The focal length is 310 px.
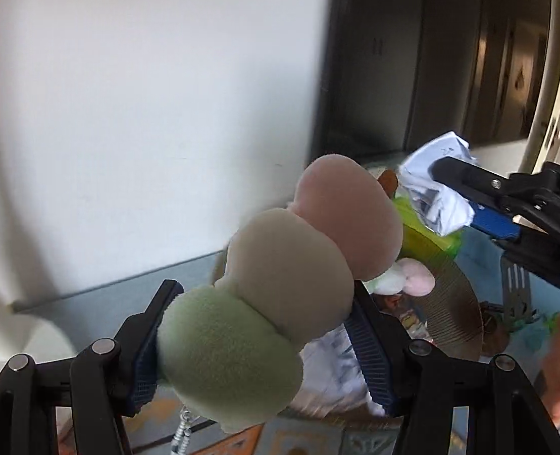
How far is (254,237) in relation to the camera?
10.0 cm

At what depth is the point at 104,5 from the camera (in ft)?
0.504

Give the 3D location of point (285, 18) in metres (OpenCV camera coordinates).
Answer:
(0.008, -0.198, 0.247)

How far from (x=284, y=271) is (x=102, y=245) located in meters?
0.246

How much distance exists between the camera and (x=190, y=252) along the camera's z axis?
13.51 inches

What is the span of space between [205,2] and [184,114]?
10.0 centimetres

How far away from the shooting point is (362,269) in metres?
0.116

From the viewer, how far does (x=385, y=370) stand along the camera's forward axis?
73 millimetres

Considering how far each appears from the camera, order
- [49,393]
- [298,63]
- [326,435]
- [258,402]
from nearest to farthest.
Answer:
[49,393], [258,402], [326,435], [298,63]

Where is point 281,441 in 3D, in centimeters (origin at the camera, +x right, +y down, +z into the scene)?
(0.4, 17.7, 21.3)

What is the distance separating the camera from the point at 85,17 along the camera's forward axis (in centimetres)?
15.1

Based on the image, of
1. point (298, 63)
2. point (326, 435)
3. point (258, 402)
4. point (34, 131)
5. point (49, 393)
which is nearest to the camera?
point (49, 393)

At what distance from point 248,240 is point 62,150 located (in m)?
0.199

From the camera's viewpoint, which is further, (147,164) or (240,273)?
(147,164)

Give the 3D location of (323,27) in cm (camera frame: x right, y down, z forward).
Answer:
(5.0, -20.9, 27.6)

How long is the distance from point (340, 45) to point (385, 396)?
328mm

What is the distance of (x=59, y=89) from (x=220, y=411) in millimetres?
231

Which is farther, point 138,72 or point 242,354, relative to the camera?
point 138,72

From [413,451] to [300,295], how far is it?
59 mm

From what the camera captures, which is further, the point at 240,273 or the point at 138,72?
the point at 138,72

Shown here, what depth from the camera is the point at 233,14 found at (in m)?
0.218

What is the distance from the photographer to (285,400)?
88mm

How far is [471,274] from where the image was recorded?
398 mm
